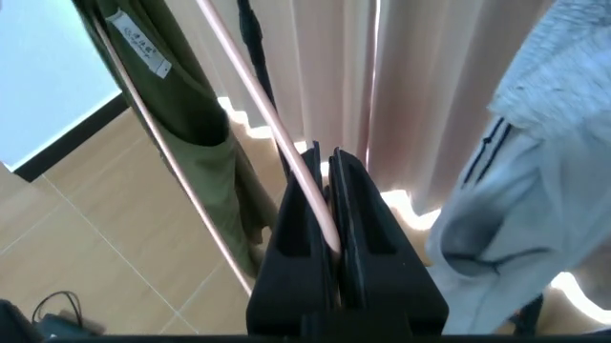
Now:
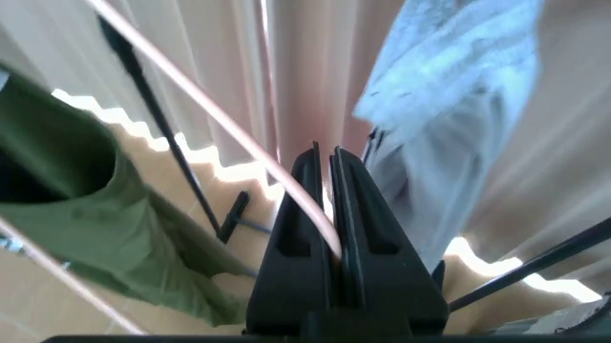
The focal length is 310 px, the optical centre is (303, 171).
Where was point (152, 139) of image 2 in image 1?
[251, 129]
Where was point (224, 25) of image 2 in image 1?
[336, 24]
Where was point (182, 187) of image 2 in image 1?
[273, 175]
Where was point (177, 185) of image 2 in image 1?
[268, 173]
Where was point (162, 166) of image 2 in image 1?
[257, 154]
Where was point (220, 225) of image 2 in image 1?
hidden
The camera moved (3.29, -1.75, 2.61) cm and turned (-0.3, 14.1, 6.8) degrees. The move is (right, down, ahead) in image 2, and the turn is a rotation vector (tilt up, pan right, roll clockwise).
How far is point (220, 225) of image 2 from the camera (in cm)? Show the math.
In image 1: hidden, so can't triangulate
Depth ≈ 107.6 cm
